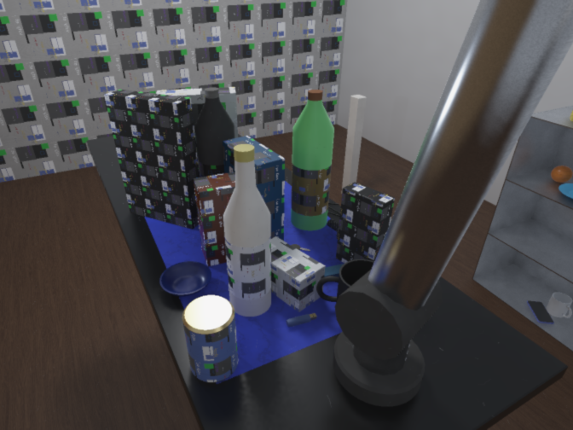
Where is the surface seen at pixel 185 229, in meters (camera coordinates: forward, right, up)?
(0.928, -0.242, -0.036)

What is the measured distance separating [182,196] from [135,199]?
0.153 m

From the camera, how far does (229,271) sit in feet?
2.175

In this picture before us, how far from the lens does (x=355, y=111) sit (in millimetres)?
2717

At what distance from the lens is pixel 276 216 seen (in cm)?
81.9

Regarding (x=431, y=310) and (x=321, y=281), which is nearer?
(x=431, y=310)

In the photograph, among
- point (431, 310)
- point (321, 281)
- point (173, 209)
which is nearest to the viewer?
point (431, 310)

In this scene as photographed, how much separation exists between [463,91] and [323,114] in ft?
1.610

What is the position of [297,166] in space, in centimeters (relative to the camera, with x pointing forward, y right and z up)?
(86.7, 2.1, 10.5)

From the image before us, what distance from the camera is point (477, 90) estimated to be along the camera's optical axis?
1.098 feet

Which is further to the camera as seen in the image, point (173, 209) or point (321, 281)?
point (173, 209)

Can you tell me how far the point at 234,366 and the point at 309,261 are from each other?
22.8 cm

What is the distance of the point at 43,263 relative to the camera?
2.295 m

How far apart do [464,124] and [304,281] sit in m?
0.399

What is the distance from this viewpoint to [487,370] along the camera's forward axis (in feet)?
2.023

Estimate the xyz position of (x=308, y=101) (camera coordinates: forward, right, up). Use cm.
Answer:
(81.6, 4.3, 23.2)

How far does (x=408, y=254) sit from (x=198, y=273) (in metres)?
0.463

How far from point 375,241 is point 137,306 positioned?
64.19 inches

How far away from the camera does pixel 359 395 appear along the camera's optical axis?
21.99 inches

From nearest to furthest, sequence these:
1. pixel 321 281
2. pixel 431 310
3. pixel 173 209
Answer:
pixel 431 310, pixel 321 281, pixel 173 209

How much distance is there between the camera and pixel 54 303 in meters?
2.012

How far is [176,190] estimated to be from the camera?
0.887m
